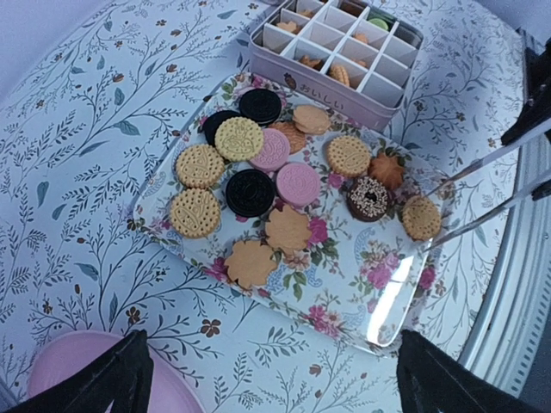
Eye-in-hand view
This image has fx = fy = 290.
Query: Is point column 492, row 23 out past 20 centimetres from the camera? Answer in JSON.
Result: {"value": true}
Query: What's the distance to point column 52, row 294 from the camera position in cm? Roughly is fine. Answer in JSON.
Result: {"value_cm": 24}
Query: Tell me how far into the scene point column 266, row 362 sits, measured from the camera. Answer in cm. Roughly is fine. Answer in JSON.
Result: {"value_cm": 24}
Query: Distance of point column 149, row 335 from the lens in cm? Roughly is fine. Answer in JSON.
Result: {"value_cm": 24}
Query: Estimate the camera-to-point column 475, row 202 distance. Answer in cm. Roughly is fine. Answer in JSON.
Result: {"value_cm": 31}
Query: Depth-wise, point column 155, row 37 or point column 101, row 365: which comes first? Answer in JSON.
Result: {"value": "point column 101, row 365"}
